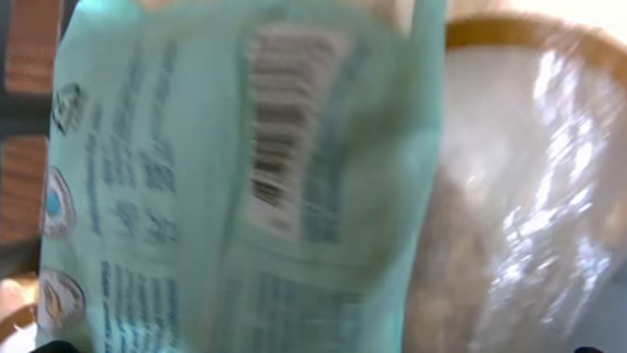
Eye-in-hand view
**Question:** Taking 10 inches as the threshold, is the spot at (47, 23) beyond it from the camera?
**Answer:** No.

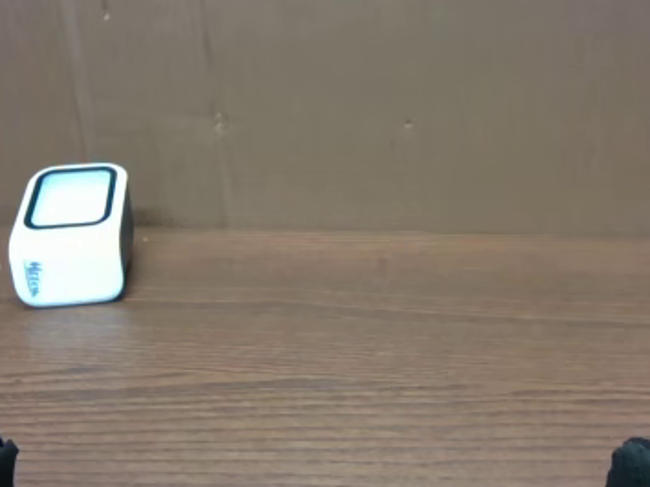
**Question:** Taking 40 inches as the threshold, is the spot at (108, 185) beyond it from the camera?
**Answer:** No.

